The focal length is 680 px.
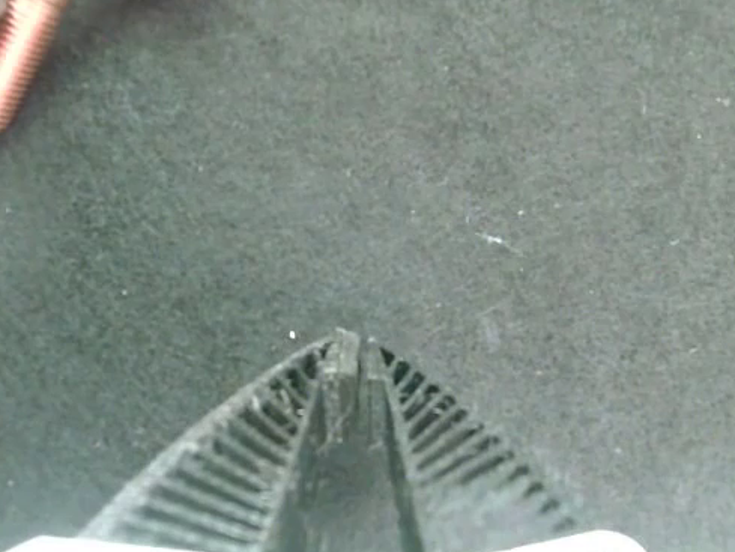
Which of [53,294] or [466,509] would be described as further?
[53,294]

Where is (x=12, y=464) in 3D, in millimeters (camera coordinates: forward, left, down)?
(144, 73, 38)

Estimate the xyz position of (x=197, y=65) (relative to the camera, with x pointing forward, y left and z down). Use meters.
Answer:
(0.151, 0.038, -0.047)

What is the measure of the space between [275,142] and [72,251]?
0.049m

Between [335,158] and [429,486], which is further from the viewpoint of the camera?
[335,158]

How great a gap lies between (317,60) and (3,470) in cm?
10.8

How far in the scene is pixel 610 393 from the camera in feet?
0.461

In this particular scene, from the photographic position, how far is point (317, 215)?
14.6 cm

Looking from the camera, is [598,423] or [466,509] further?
[598,423]

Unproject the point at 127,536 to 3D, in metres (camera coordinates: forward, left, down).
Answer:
(0.084, 0.029, 0.031)

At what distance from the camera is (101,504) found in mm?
142

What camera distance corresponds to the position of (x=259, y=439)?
0.330 feet

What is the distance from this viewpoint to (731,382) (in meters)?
0.140

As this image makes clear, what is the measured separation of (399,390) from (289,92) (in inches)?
2.86

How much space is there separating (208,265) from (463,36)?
0.075 meters

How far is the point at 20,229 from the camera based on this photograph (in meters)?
0.149

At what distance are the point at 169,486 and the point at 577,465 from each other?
8.4 cm

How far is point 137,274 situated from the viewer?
146 millimetres

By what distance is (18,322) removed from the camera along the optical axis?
0.483 feet

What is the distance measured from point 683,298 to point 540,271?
0.098 ft

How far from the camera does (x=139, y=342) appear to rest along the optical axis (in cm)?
14.5
